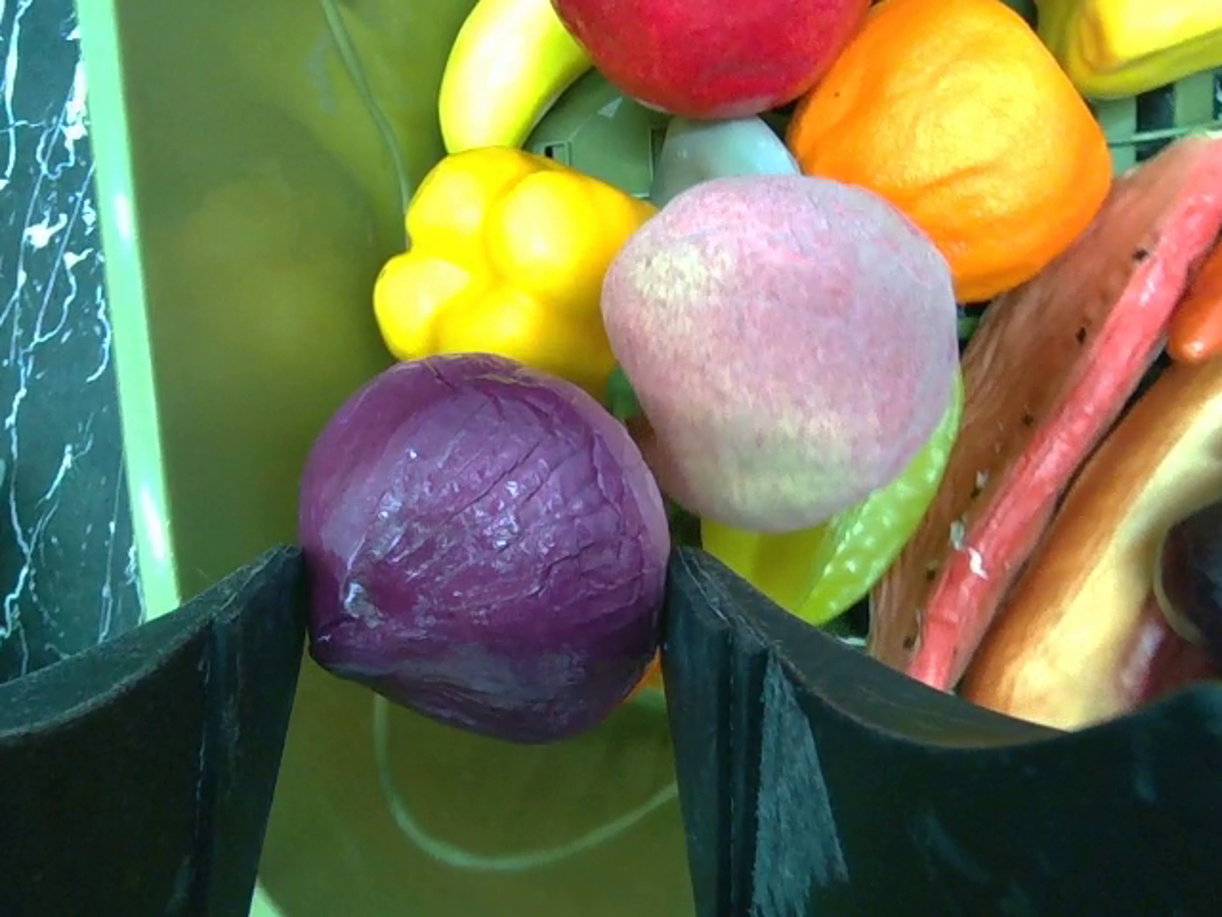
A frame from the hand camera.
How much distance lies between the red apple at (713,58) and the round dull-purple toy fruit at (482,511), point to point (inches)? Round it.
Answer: 4
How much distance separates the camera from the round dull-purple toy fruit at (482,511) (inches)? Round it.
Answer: 5
